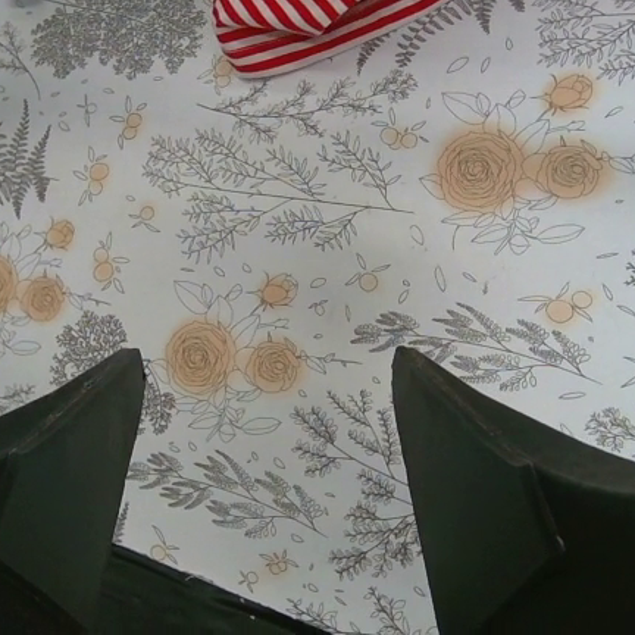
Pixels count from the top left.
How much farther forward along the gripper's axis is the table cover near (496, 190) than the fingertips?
13.7 cm.

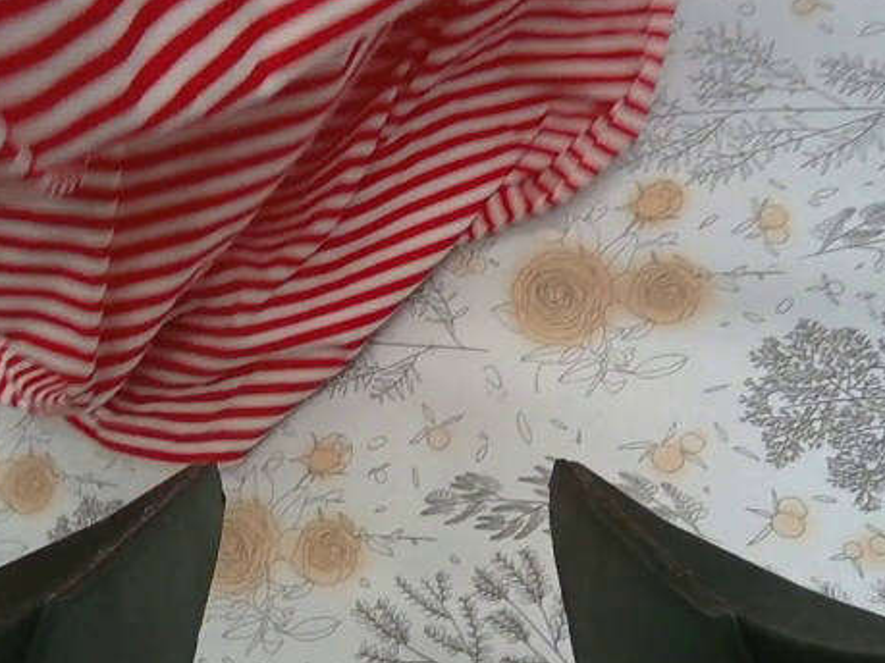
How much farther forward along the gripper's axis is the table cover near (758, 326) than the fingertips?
12.5 cm.

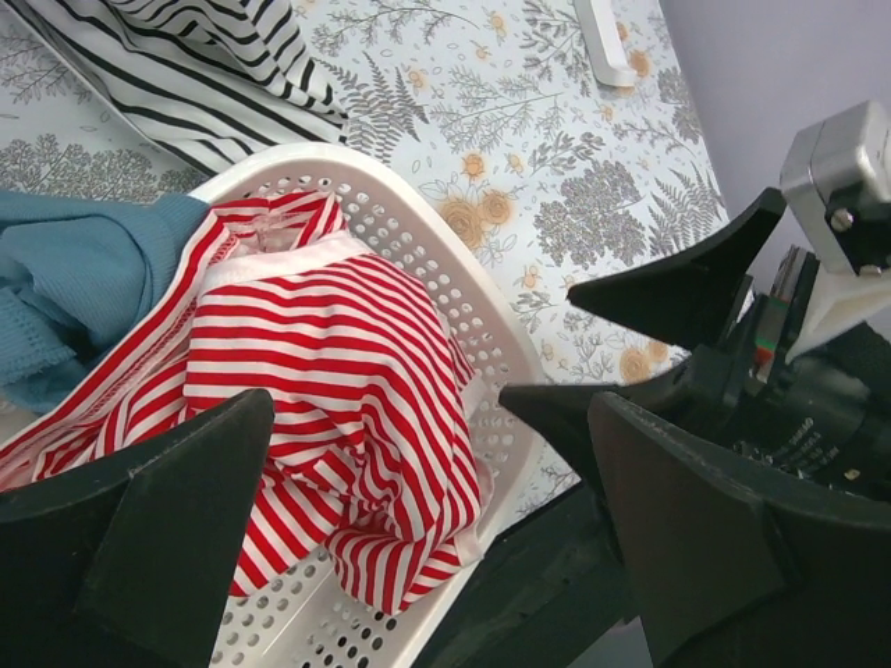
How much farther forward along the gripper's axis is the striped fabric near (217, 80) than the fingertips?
25.1 cm.

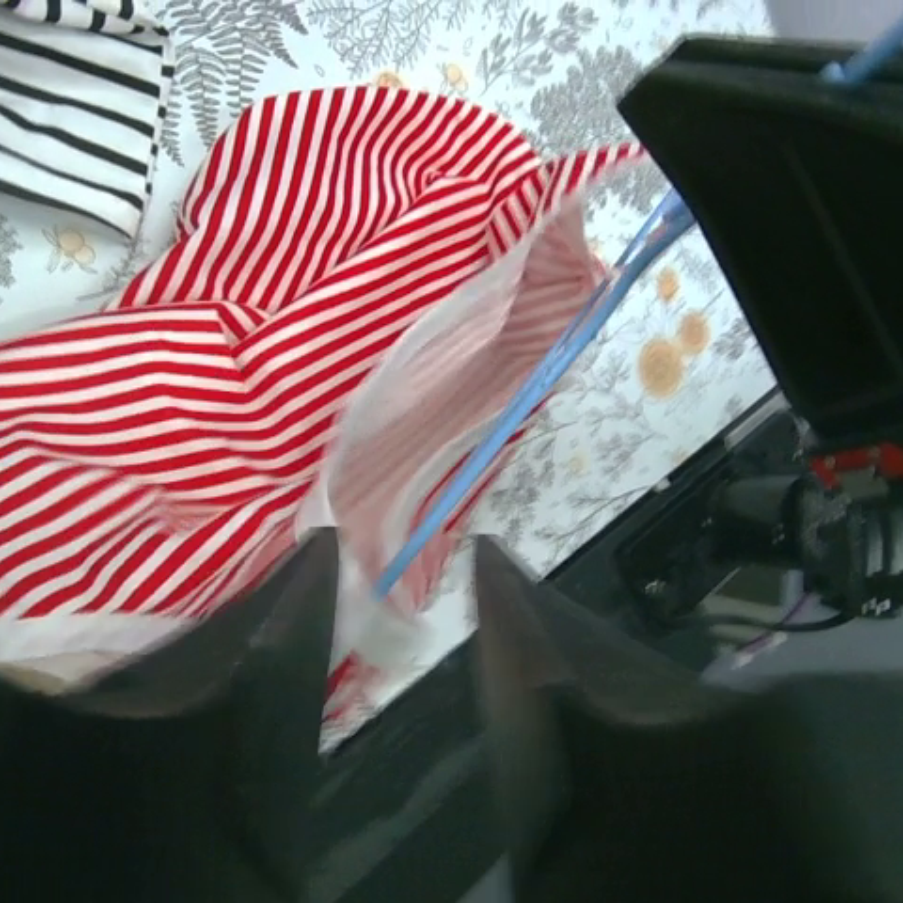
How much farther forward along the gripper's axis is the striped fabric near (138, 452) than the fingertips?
9.3 cm.

